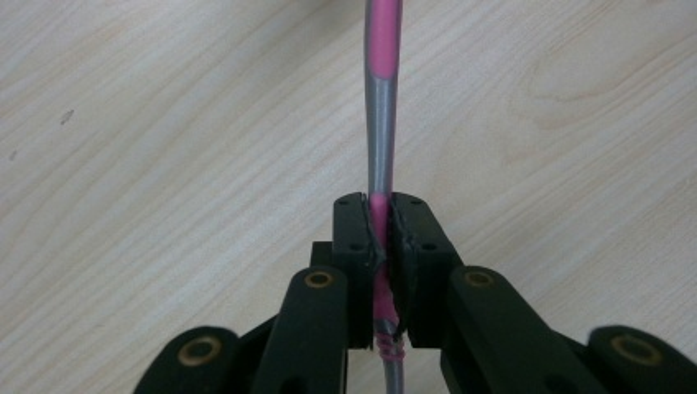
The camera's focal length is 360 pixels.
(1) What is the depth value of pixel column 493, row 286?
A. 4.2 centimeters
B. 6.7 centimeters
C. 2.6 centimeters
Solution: B
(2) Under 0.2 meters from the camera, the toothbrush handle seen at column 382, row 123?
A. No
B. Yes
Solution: B
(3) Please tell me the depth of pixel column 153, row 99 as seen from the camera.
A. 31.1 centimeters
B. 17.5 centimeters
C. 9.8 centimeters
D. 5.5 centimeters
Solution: B
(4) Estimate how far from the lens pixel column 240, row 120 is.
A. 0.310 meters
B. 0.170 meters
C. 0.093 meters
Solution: B
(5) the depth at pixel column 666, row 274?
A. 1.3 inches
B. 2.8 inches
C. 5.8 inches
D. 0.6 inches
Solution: C
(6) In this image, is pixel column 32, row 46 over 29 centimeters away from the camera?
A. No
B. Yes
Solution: A
